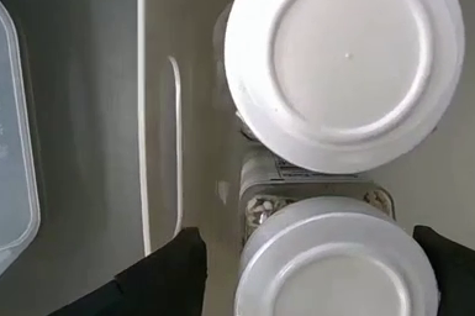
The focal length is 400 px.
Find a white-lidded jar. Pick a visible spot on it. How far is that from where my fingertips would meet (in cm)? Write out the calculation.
Where the fingertips would meet: pixel (305, 252), depth ≈ 11.0 cm
White-lidded jar: pixel (343, 40), depth ≈ 7.0 cm
Forward = object depth − fingertip depth = 7.0 − 11.0 = -4.0 cm
Right of the fingertips ≈ 0.3 cm
Down from the fingertips ≈ -4.4 cm
Straight-line distance = √(forward² + right² + down²) = √((-4.0)² + 0.3² + (-4.4)²) = 6.0 cm
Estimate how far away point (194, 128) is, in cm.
15.0
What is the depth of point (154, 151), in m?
0.11
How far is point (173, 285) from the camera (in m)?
0.08
